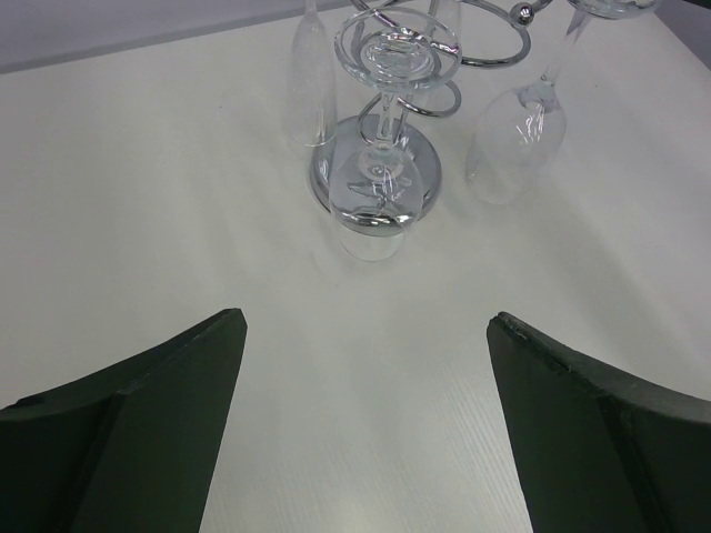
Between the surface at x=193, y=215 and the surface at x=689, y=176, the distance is 0.596 m.
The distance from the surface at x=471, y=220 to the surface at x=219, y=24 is 0.423 m.
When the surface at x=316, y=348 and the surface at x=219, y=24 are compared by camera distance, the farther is the surface at x=219, y=24.
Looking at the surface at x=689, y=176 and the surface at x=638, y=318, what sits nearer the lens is the surface at x=638, y=318.
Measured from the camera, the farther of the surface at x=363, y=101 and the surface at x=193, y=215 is the surface at x=363, y=101.
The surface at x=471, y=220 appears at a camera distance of 0.479 m.
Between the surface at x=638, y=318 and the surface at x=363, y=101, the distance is 0.396 m.
